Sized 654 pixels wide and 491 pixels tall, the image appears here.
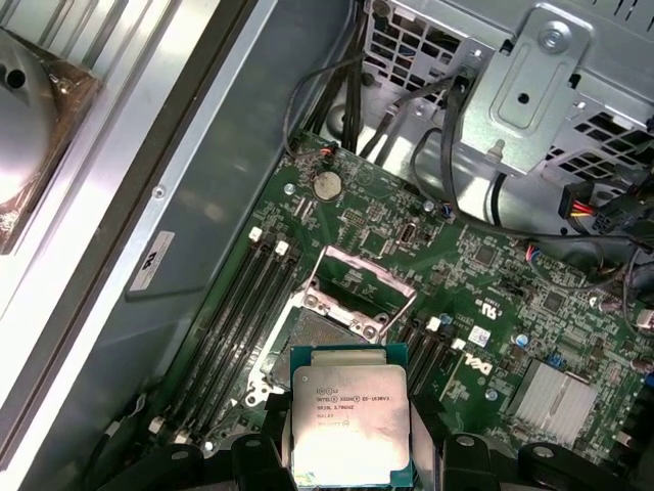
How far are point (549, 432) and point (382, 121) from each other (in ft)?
0.825

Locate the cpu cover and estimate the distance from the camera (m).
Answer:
[378, 272], 0.284 m

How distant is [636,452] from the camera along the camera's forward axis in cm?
28.0

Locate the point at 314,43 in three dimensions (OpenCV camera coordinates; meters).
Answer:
(-0.008, -0.124, 0.241)

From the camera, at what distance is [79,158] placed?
0.315 m

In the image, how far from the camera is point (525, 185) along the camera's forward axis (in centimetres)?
30.2

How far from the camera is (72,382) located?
0.142 metres

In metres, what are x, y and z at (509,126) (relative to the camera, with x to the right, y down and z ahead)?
(0.095, -0.065, 0.209)

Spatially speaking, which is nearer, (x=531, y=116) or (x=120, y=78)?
(x=531, y=116)

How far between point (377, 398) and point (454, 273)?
0.541 feet

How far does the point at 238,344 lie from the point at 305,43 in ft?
0.655

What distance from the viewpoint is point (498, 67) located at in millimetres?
211

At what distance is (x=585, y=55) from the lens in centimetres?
21.1

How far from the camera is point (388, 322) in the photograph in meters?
0.280

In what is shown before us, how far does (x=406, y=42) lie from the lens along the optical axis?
0.806 ft

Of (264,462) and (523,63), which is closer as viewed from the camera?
(264,462)

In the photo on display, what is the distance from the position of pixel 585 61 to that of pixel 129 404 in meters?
0.337

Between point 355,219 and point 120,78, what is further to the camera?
point 120,78

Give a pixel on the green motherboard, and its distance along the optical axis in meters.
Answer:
(491, 297), 0.288 meters
